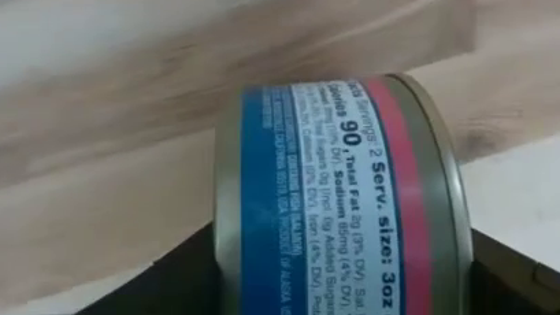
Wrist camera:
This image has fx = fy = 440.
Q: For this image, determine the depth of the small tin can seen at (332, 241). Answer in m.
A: around 0.074m
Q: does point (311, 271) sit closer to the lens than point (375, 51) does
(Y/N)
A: Y
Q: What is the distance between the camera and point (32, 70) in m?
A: around 0.126m
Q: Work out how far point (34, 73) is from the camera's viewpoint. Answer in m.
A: around 0.126m
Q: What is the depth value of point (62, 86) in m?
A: around 0.129m
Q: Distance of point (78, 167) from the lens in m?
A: around 0.141m
